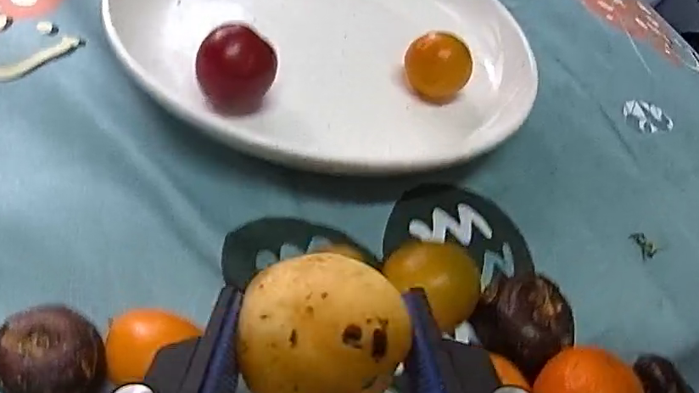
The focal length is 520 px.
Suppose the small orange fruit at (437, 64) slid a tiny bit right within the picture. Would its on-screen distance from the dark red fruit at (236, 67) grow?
yes

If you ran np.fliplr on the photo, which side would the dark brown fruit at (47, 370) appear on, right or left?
right

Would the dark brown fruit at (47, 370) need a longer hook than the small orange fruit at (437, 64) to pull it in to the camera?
no

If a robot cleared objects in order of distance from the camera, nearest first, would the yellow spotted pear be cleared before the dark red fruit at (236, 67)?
yes

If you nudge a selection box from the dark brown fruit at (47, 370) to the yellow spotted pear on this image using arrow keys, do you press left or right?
right

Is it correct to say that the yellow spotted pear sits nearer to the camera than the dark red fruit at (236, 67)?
yes

